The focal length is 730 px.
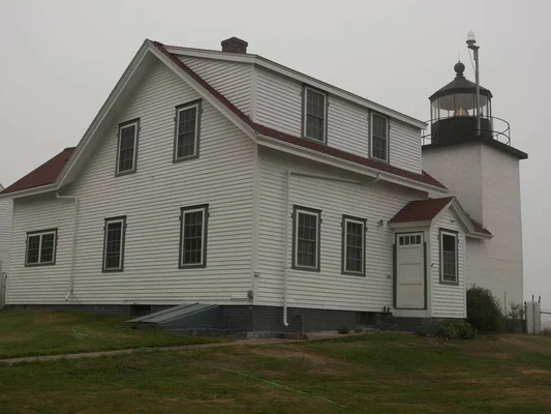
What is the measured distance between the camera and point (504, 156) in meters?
30.2

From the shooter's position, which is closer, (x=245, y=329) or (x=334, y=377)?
(x=334, y=377)

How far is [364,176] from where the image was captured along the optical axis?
21.8m

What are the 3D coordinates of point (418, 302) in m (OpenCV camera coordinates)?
(4.26, 2.85, 21.91)

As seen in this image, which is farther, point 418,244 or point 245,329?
point 418,244

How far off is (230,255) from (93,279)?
21.6 feet

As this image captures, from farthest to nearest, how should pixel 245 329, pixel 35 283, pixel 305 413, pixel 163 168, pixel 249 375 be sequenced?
pixel 35 283 > pixel 163 168 > pixel 245 329 > pixel 249 375 > pixel 305 413

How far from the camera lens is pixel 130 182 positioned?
890 inches

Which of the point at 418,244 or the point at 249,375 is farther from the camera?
the point at 418,244

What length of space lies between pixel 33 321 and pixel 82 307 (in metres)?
2.79

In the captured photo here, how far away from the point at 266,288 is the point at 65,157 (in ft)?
45.9

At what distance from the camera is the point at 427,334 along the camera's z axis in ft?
68.1

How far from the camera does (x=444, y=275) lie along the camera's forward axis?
22611 millimetres

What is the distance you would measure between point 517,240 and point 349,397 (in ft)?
69.7

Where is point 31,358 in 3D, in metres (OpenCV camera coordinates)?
(-4.49, 2.79, 13.41)

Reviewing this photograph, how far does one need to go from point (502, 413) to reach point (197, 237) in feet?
35.9

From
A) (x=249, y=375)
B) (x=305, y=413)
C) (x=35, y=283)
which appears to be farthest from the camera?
(x=35, y=283)

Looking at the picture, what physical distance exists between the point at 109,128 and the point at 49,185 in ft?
11.2

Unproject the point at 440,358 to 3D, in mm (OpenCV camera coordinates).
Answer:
(3744, 3429, 16636)

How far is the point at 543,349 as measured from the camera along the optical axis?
20802 mm

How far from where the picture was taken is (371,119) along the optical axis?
23298 millimetres

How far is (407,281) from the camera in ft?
73.3

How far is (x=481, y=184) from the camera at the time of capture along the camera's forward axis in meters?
28.6
